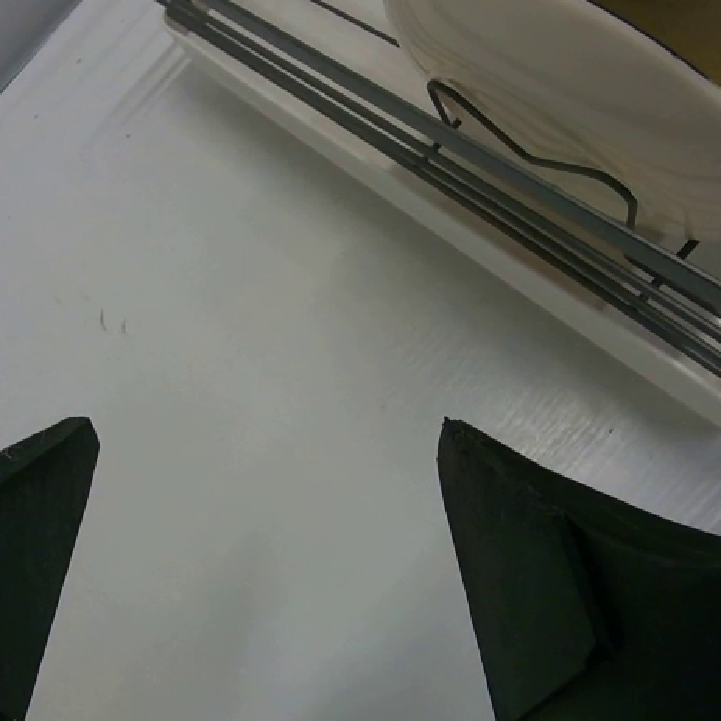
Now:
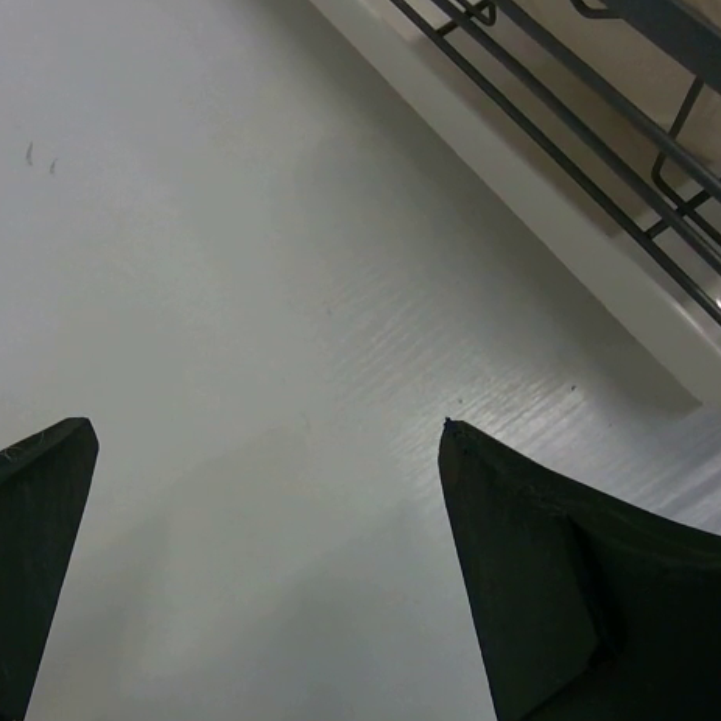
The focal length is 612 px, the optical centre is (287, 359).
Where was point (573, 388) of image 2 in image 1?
[611, 431]
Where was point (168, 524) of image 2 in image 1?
[292, 617]
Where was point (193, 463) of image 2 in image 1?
[300, 561]
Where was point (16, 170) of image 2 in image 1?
[96, 339]
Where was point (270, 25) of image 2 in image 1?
[272, 164]
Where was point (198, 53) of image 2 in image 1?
[219, 203]
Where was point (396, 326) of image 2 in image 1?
[442, 408]
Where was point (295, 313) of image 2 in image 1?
[353, 415]
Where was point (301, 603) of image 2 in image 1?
[417, 666]
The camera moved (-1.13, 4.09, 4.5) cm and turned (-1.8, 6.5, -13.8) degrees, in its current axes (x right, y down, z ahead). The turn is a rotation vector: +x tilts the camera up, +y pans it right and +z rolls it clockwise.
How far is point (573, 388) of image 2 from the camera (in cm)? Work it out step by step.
Match in image 1: (611, 431)
Lens distortion: small
Corrected for the turn = (611, 431) rotated by (1.8, -6.5, 13.8) degrees = (504, 472)
Disparity in y = 472 - 388 = 84 px
Pixels from centre = 472 - 359 = 113 px
Depth = (focal length × move down - pixels from centre × move ahead) / disparity = (612 × 4.09 - 113 × 4.5) / 84 = (2503.08 - 508.5) / 84 = 1994.58 / 84 = 23.7 cm
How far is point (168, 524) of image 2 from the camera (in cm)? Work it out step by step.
Match in image 1: (292, 617)
Lens distortion: small
Corrected for the turn = (292, 617) rotated by (1.8, -6.5, 13.8) degrees = (164, 583)
Disparity in y = 583 - 524 = 59 px
Pixels from centre = 583 - 359 = 224 px
Depth = (focal length × move down - pixels from centre × move ahead) / disparity = (612 × 4.09 - 224 × 4.5) / 59 = (2503.08 - 1008) / 59 = 1495.08 / 59 = 25.3 cm
